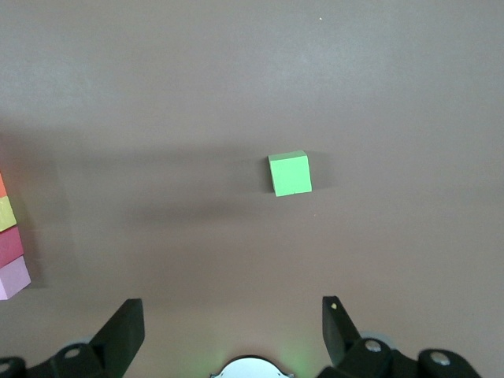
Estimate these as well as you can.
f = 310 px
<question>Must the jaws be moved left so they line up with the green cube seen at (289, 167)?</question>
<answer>no</answer>
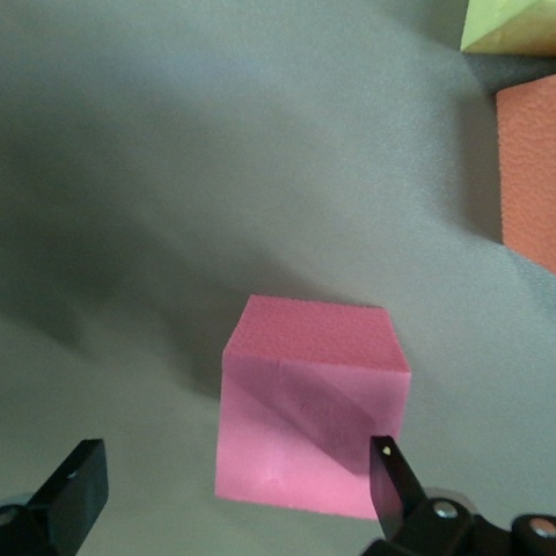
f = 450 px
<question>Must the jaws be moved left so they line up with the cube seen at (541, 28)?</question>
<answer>no</answer>
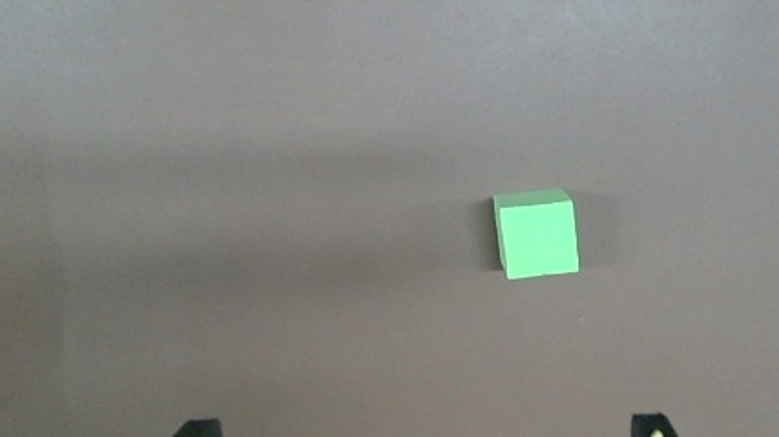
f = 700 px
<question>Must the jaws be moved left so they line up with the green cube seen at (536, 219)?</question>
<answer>no</answer>
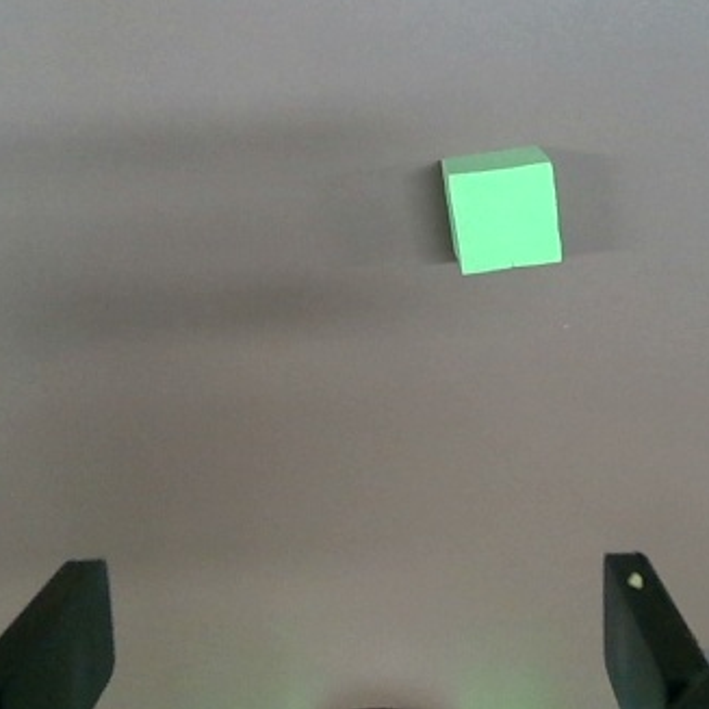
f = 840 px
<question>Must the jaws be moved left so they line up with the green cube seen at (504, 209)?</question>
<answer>no</answer>
